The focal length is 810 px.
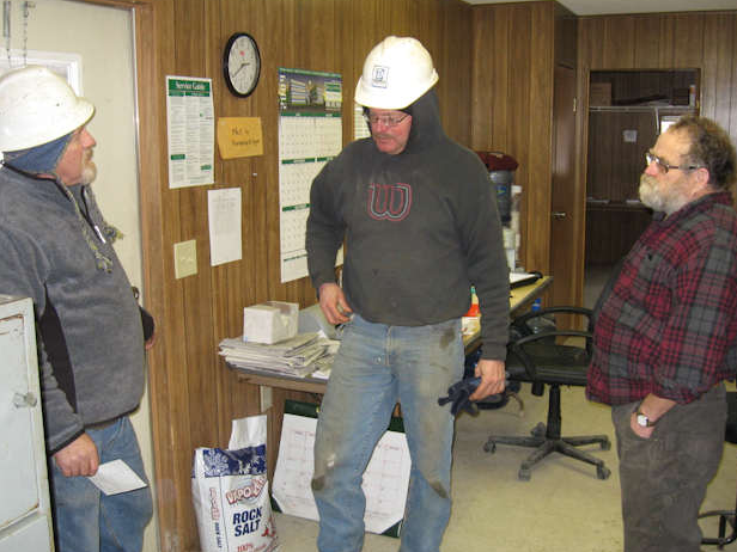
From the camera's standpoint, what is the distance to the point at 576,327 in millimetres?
6200

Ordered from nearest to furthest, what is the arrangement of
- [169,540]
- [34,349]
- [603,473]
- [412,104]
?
[34,349], [412,104], [169,540], [603,473]

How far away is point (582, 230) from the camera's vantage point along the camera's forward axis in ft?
20.4

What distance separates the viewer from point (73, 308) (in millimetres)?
1864

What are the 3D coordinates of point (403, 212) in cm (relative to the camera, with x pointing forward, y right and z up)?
(238, 10, 19)

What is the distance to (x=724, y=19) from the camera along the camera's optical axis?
582 cm

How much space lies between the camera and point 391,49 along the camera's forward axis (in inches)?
93.5

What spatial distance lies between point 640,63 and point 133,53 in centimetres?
451

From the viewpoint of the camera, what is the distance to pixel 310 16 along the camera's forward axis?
3.31 m

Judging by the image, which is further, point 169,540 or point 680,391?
point 169,540

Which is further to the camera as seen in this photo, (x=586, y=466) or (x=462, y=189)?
(x=586, y=466)

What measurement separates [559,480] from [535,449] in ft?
1.08

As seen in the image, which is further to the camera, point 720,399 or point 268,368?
point 268,368

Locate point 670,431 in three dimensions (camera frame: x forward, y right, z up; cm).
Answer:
(205, 77, -40)

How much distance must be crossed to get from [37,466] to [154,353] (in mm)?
1105

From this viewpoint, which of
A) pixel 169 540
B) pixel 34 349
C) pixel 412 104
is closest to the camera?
pixel 34 349

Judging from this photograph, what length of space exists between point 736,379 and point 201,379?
5.76ft

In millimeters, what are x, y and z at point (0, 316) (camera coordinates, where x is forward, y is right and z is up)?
(1470, -674, -73)

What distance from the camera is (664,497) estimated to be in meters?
2.08

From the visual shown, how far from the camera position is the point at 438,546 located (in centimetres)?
261

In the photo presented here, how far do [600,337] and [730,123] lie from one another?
14.8 feet

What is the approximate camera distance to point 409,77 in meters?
2.34

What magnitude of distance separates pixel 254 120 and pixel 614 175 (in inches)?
265
